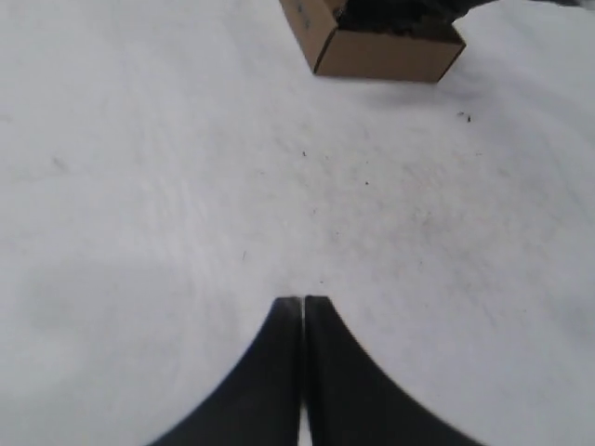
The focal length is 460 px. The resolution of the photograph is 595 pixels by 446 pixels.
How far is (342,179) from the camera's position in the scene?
346mm

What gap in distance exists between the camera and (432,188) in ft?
1.237

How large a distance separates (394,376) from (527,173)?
267 mm

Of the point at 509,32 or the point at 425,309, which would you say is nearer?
the point at 425,309

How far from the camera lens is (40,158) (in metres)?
0.269

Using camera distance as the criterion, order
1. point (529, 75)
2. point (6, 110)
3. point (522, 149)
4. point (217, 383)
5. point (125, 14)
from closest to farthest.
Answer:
point (217, 383) → point (6, 110) → point (125, 14) → point (522, 149) → point (529, 75)

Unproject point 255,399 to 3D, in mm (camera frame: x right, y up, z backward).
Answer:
(-7, -31, -73)

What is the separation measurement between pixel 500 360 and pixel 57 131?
1.035 ft

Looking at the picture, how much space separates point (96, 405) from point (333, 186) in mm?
203

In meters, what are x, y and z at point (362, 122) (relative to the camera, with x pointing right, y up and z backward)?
(0.055, 0.070, -0.394)

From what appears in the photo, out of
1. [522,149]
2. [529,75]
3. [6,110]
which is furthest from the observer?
[529,75]

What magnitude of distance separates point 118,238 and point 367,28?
0.869 feet

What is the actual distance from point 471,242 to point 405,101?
15.2 centimetres

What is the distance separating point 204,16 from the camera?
40.2 centimetres

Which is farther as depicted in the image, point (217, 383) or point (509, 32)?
point (509, 32)

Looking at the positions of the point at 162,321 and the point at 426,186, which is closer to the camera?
the point at 162,321

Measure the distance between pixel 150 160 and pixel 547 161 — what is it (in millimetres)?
381

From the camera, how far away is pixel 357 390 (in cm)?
7.5

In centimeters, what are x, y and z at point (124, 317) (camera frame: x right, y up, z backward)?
(-8.8, -5.8, -23.5)

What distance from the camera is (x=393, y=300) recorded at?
0.299 m

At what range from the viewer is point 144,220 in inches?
10.59

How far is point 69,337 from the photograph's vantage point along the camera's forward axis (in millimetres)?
221

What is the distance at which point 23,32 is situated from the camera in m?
0.320
